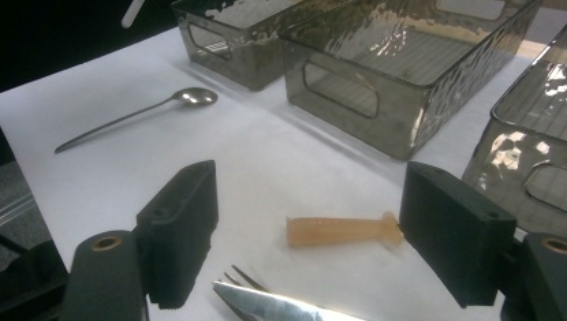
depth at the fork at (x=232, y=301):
173 mm
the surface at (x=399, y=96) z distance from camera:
219 mm
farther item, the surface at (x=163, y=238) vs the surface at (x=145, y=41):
The surface at (x=145, y=41)
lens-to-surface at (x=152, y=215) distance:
68 mm
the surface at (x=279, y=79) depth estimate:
370 mm
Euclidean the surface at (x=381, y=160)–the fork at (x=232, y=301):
169 mm
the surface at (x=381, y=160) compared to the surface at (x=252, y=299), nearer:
The surface at (x=252, y=299)
